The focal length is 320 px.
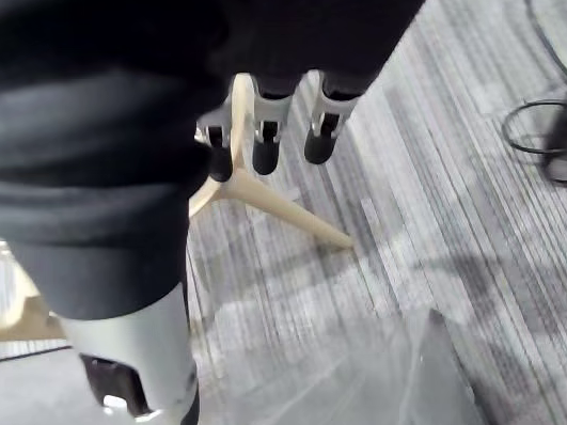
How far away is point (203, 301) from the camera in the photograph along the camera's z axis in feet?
2.40

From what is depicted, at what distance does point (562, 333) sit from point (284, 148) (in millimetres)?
530

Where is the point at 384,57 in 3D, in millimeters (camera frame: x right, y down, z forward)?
(26, -40, 86)

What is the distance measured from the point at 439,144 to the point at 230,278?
48.1 cm

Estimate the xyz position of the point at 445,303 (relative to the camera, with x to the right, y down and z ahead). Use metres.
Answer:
(0.252, 0.143, 0.532)

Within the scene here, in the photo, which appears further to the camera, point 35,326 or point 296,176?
point 296,176

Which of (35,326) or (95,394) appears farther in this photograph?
(35,326)

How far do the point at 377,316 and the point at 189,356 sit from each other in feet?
1.78

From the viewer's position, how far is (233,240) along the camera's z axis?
718 mm

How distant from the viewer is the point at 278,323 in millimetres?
645

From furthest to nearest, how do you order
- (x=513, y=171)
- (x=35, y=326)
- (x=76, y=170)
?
(x=513, y=171) → (x=35, y=326) → (x=76, y=170)

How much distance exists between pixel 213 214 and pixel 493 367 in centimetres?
58.1

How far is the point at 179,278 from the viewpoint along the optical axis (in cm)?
6.5

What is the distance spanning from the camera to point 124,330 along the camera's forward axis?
2.34 inches

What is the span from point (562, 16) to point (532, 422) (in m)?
0.59

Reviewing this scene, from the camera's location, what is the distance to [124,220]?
4.9cm

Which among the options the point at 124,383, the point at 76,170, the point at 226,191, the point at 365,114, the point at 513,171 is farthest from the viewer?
the point at 365,114

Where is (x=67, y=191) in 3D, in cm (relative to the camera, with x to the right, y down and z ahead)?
(-3.3, -0.3, 4.6)

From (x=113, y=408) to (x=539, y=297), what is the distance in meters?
0.58

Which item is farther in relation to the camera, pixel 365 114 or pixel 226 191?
pixel 365 114

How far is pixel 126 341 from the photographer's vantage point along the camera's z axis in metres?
0.06

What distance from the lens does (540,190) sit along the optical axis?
1.651 ft

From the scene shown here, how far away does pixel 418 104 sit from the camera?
1.936 feet
